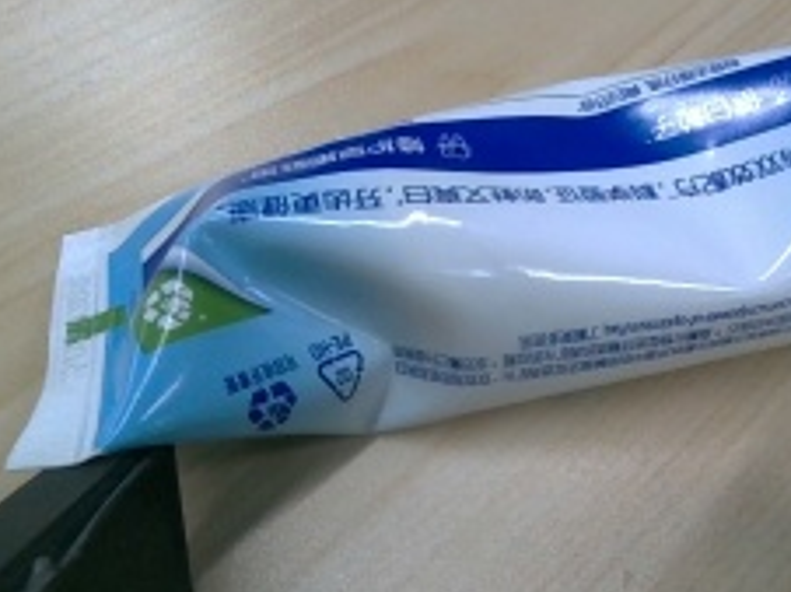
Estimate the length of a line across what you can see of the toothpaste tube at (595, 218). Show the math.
Real size ≈ 4.2 cm
Opposite edges: (566, 86), (631, 377)
Size in the image = √((631 − 566)² + (377 − 86)²) = 298 px
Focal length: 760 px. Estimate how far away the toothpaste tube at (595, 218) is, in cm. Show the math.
Distance from the camera = focal length × real size / size in the image = 760 × 4.2 / 298 = 10.7 cm
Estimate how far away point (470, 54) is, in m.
0.153
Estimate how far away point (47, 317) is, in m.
0.123
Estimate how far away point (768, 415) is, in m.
0.114
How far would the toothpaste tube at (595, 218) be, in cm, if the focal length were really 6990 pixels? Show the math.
Distance from the camera = focal length × real size / size in the image = 6990 × 4.2 / 298 = 98.5 cm
